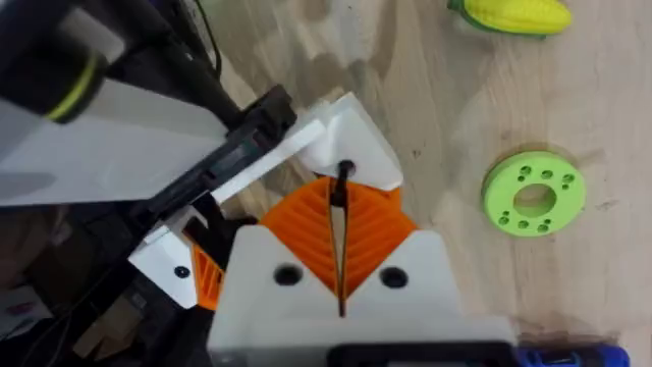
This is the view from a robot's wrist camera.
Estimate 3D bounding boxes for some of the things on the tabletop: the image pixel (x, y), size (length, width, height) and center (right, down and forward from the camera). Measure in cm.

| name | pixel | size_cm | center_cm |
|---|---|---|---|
| green round disc | [527, 194] | [8.9, 8.8, 2.2] | [20.0, 0.8, 36.2] |

